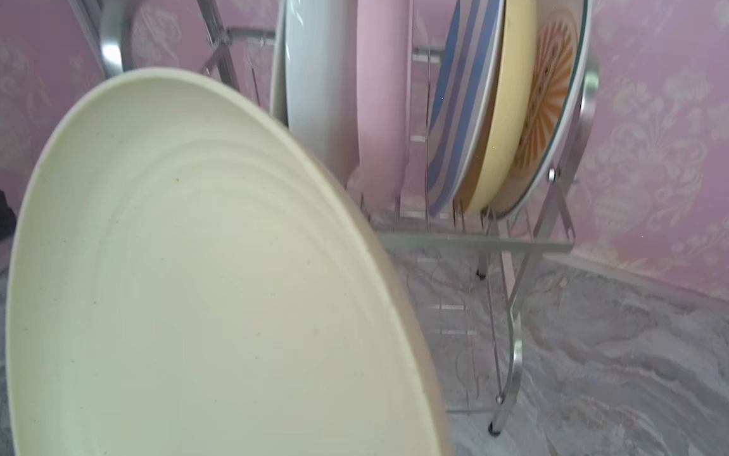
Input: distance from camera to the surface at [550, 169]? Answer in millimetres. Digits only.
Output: 277
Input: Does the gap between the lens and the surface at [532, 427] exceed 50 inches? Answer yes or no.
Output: no
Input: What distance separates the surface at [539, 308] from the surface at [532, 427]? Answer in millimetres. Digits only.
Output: 178
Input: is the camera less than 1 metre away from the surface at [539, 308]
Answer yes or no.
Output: yes
